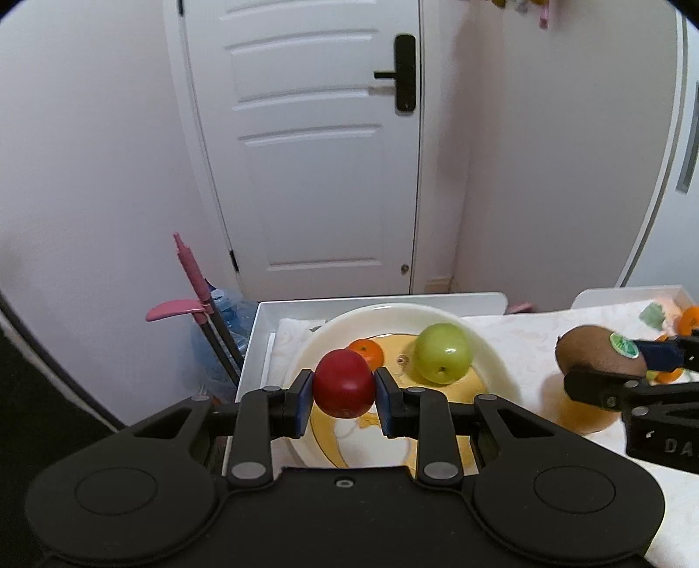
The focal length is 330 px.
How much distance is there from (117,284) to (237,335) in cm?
34.7

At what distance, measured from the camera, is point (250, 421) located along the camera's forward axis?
8.2 cm

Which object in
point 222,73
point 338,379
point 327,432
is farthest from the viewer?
point 222,73

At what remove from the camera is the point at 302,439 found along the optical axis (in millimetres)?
229

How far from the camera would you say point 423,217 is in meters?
1.213

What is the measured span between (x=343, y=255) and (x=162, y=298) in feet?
2.417

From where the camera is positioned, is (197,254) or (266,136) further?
(197,254)

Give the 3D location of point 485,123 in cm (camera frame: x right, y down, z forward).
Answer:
(44.7, -57.5, 85.5)

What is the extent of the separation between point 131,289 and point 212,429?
32.22 inches

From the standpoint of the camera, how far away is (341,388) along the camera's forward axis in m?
0.136

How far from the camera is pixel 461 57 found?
78.3 centimetres

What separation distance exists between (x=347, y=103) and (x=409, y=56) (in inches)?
10.37

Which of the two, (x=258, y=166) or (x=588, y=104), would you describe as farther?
(x=258, y=166)

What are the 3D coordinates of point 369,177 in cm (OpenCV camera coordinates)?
(8.7, -45.0, 110.0)

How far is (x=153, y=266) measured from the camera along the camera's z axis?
2.714 ft

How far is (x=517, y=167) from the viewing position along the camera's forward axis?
72.1cm

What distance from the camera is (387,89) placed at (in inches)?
34.71

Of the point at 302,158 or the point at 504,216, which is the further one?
the point at 302,158

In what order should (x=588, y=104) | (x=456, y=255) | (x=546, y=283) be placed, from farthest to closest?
(x=456, y=255)
(x=546, y=283)
(x=588, y=104)

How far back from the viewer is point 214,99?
87.4cm

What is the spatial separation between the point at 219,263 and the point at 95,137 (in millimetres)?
827

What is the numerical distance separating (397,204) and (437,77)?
50.2 cm

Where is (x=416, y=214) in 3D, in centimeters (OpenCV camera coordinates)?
(27.4, -34.3, 120.2)
